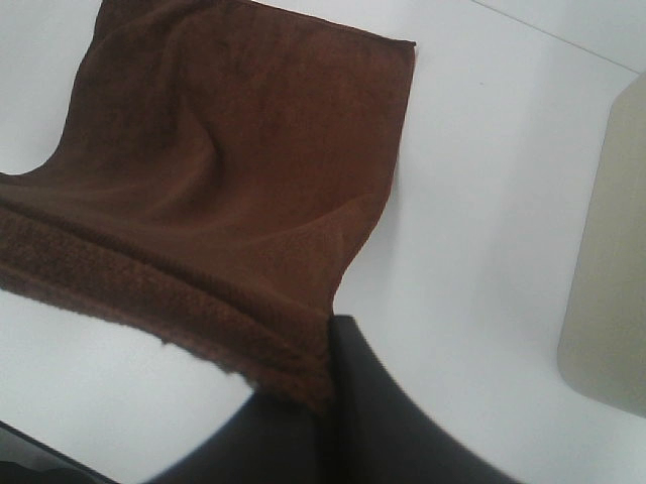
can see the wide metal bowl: no
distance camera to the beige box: 42.4 cm
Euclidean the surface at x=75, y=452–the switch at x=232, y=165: not in this picture
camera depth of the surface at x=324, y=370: 9.9 cm
